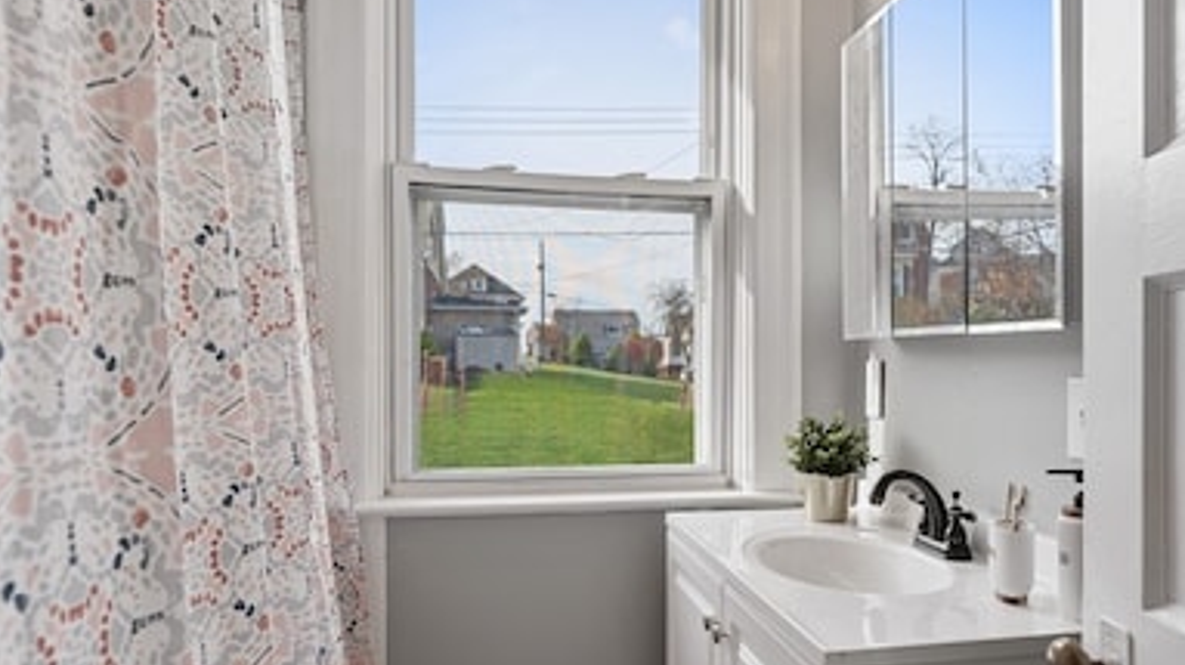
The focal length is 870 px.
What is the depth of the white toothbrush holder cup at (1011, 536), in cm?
121.9
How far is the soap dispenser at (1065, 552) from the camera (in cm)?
113.2
